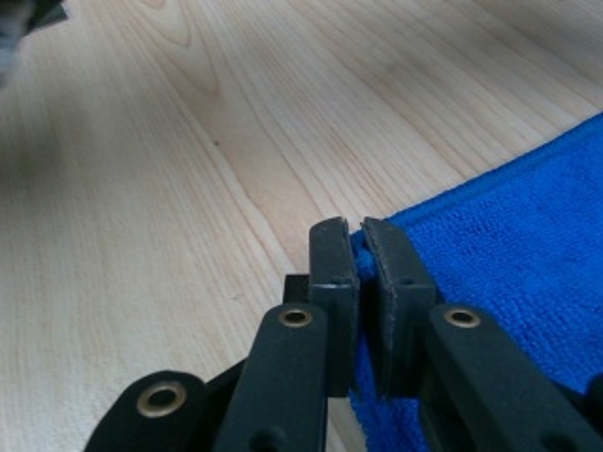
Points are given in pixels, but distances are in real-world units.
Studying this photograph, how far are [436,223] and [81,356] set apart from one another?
112mm

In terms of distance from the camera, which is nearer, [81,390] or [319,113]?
[81,390]

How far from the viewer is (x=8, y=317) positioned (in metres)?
0.132

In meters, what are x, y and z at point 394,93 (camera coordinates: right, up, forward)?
(0.038, 0.055, 0.167)

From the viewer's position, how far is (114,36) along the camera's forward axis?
0.679 ft

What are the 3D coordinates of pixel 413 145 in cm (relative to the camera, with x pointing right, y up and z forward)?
(4.2, 3.0, 15.1)

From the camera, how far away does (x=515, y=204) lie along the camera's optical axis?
0.118 m

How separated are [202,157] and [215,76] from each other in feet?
0.154

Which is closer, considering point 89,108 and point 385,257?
point 385,257

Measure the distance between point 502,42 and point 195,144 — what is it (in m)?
0.140

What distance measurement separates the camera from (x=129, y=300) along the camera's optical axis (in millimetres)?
131

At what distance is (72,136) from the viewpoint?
17.2cm

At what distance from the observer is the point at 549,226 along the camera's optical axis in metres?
0.110

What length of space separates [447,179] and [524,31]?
0.094 m

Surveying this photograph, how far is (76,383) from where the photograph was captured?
119mm

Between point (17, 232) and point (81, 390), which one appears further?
point (17, 232)

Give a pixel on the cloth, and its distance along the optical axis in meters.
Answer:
[579, 234], 0.106 meters

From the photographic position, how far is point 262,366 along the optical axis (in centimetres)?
5.8
